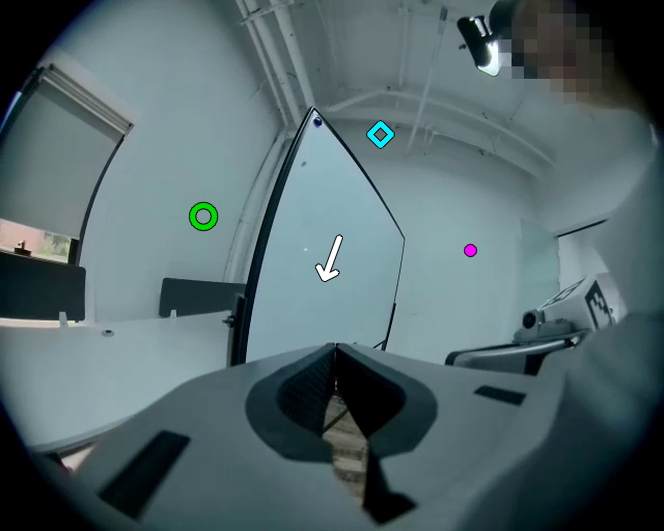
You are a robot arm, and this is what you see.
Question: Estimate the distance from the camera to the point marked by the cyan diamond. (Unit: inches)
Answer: Roughly 66.3 in

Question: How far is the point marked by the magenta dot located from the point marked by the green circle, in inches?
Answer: Roughly 97.3 in

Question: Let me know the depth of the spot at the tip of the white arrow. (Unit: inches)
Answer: Roughly 19.1 in

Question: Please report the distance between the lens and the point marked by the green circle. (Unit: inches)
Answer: Roughly 36.0 in

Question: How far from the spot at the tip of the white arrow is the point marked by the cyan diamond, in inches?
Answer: Roughly 89.3 in

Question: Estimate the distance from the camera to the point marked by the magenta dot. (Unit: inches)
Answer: Roughly 54.0 in

